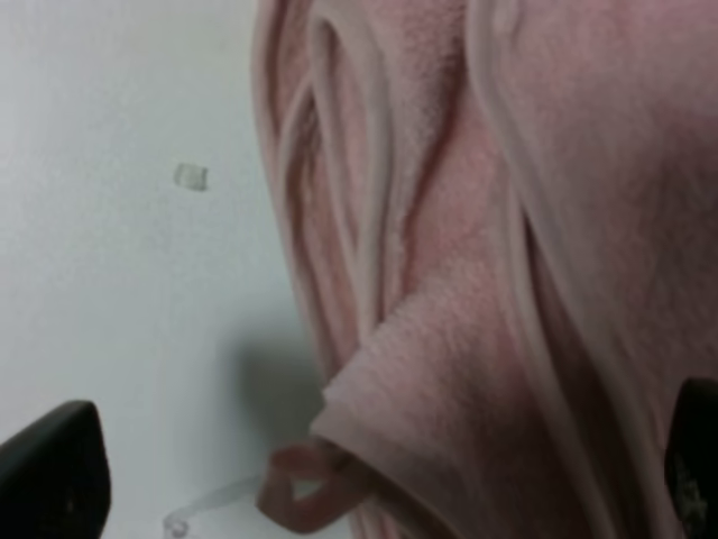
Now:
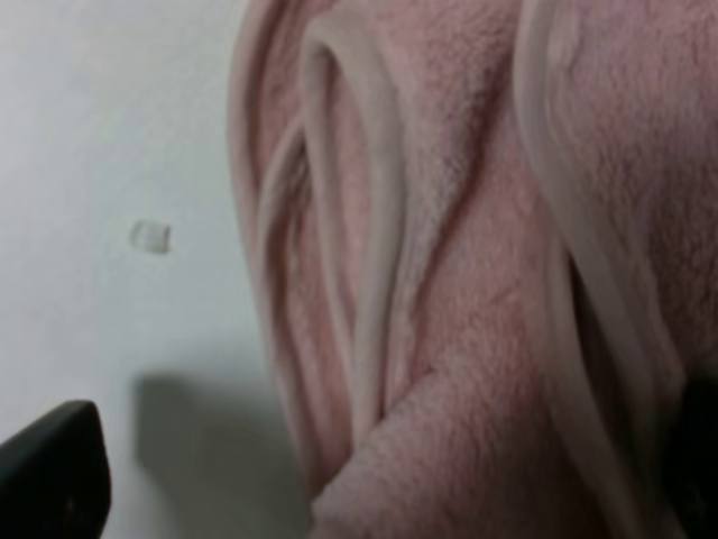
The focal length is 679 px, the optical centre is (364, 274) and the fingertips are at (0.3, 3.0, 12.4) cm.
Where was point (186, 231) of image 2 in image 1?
[221, 174]
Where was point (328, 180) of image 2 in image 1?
[333, 129]
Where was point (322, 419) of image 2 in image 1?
[336, 325]
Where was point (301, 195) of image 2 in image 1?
[312, 141]
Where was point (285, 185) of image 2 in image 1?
[299, 132]
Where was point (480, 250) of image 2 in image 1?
[457, 185]
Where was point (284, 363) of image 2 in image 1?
[303, 278]
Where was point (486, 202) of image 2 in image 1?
[460, 145]
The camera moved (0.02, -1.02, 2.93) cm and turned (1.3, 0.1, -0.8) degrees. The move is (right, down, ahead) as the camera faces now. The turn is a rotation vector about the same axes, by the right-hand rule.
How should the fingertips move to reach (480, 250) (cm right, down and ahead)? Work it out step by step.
In image 1: (457, 185)
Lens distortion: small
Without the rotation = (457, 185) rotated by (-1.3, -0.1, 0.8) degrees = (457, 202)
Parallax in y = 202 - 250 = -48 px
Pixels from centre = 202 - 274 = -72 px
Depth = (focal length * move down - pixels from centre * move ahead) / parallax = (679 * (-1.02) - (-72) * 2.93) / (-48) = (-692.58 - (-210.96)) / (-48) = -481.62 / (-48) = 10.0 cm
Right of the camera = (x - centre x) * depth / focal length = (480 - 364) * 10.0 / 679 = 1.7 cm
Down from the camera = (y - centre y) * depth / focal length = (250 - 274) * 10.0 / 679 = -0.4 cm
From the fingertips = (right, down, depth) - fingertips = (1.7, -0.4, 10.0) - (0.3, 3.0, 12.4) = (1.4, -3.4, -2.4) cm
Would closing now pinch that exact spot? no
